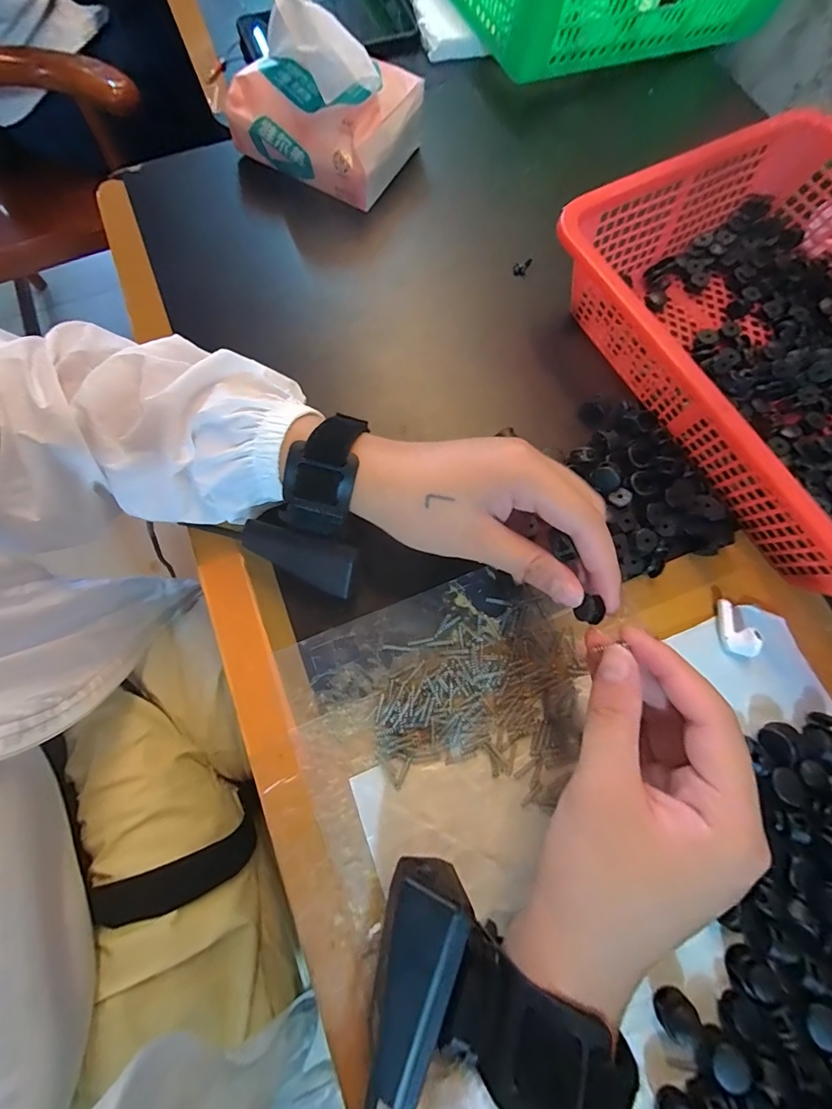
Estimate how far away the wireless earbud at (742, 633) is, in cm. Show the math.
Opposite edges: (716, 602), (760, 654)
Real size ~ 4.0 cm
Apparent size = sqrt((760 - 716)**2 + (654 - 602)**2) = 68 px
Focal length ~ 440 px
Depth = focal length * real size / apparent size = 440 * 4.0 / 68 = 25.9 cm
